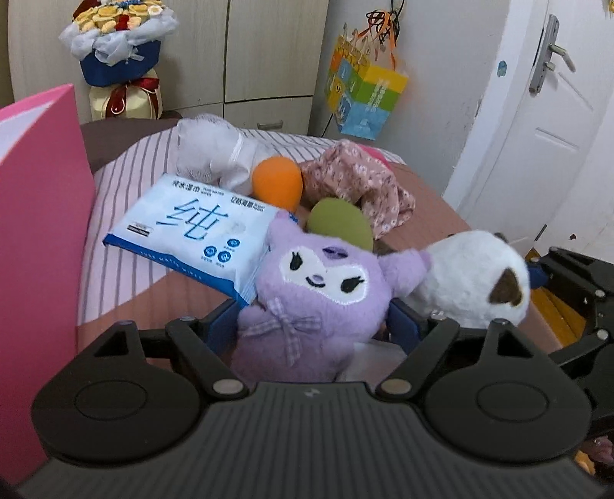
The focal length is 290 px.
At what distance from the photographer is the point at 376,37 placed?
581 millimetres

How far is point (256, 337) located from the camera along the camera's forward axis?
127mm

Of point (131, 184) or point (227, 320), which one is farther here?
point (131, 184)

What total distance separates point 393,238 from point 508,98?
503 mm

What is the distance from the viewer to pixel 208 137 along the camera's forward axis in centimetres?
19.9

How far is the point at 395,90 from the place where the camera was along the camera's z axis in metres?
0.57

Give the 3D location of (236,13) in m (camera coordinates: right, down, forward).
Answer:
(-0.218, -0.661, 0.636)

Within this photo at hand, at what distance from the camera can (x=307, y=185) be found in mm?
217

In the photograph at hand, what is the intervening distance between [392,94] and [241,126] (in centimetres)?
55.4

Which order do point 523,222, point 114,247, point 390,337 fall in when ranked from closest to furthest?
point 390,337 < point 114,247 < point 523,222

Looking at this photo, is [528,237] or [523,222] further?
[528,237]

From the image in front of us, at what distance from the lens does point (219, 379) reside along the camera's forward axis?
0.06 metres

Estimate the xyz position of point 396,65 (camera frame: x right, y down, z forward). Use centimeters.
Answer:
(20.9, -41.4, 58.3)

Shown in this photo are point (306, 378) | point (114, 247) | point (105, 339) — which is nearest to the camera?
point (105, 339)

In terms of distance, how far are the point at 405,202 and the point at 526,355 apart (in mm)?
185

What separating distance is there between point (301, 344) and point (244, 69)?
0.91 meters

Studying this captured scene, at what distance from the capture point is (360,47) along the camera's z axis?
0.58 meters

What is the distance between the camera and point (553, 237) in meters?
1.04

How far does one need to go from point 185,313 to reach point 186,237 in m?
0.05

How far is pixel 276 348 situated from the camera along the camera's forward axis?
12.2 centimetres

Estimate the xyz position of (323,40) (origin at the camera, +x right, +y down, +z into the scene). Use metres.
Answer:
(0.049, -0.713, 0.864)

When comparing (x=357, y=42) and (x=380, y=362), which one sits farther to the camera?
(x=357, y=42)

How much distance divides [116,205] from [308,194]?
0.544 ft
